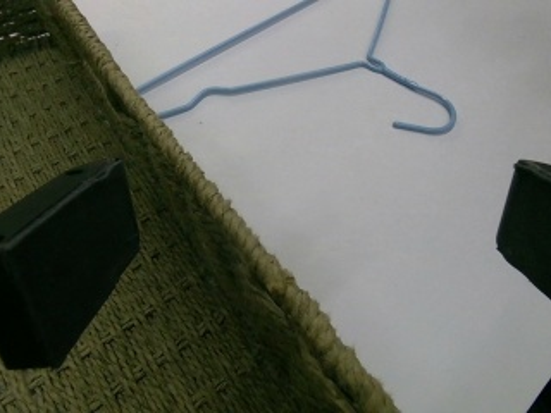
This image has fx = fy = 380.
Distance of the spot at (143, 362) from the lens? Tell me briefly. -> The spot at (143, 362) sits 18.3cm from the camera.
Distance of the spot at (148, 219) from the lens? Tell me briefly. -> The spot at (148, 219) sits 22.9cm from the camera.
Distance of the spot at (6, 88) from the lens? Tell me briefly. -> The spot at (6, 88) sits 28.4cm from the camera.
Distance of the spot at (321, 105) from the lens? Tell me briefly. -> The spot at (321, 105) sits 30.1cm from the camera.
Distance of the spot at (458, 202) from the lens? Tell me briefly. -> The spot at (458, 202) sits 25.4cm from the camera.
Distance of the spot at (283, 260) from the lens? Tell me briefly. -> The spot at (283, 260) sits 22.1cm from the camera.
